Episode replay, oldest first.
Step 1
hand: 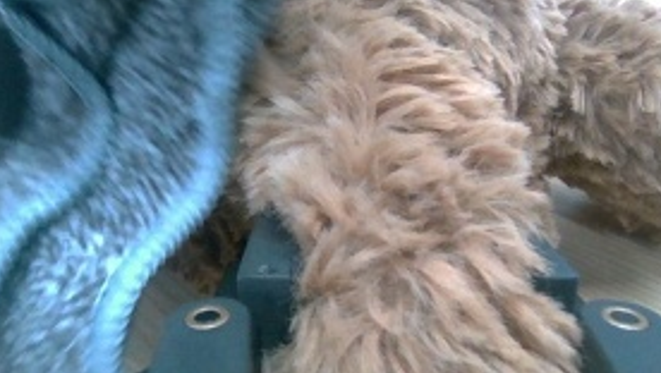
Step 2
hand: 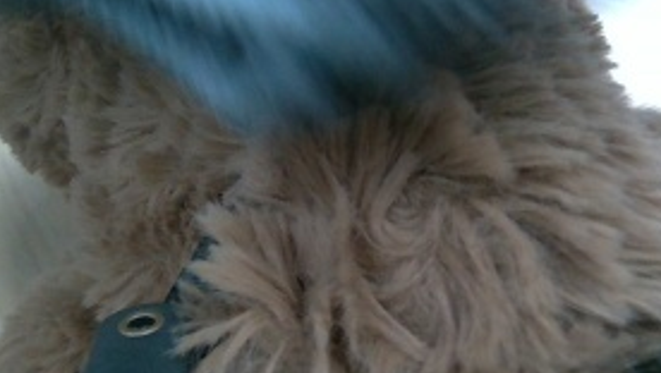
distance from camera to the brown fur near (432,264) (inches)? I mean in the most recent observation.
2.8
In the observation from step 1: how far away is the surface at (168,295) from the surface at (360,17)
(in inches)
5.1
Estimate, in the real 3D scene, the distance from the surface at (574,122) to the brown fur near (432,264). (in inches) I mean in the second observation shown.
1.2
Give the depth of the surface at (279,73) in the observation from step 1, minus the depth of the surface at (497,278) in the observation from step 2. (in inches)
0.8
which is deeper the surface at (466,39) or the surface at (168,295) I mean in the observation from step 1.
surface at (168,295)
